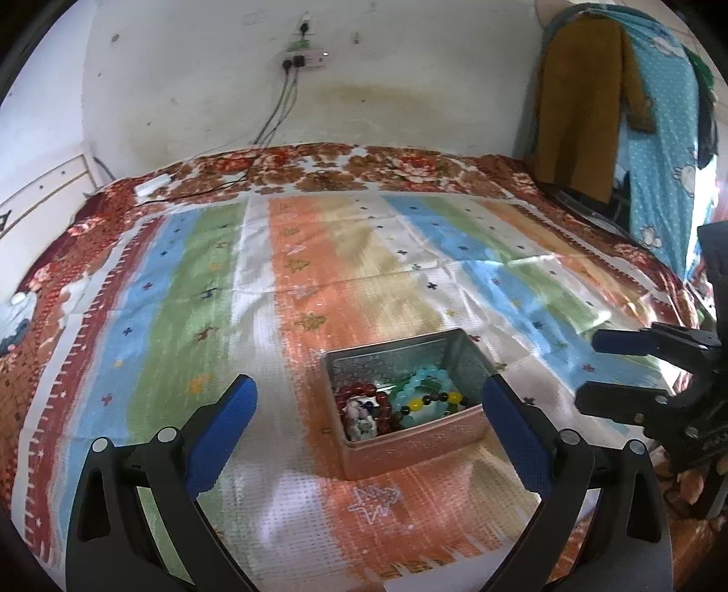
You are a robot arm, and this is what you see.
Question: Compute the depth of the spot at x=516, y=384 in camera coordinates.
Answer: 27.6 cm

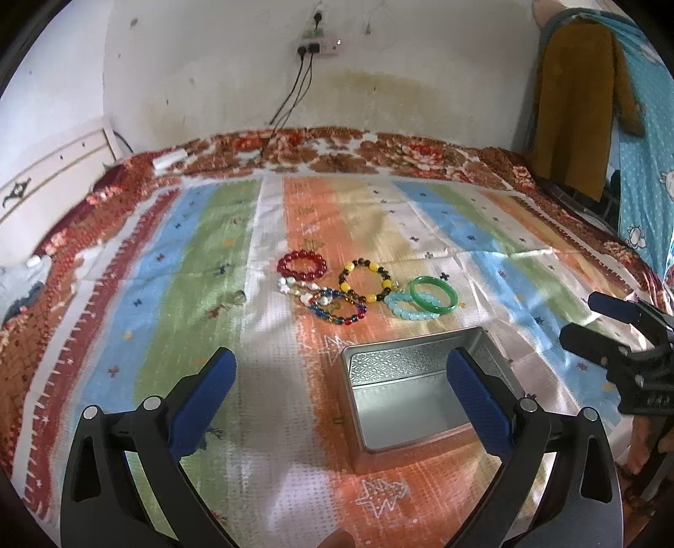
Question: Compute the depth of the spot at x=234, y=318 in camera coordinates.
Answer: 29.2 cm

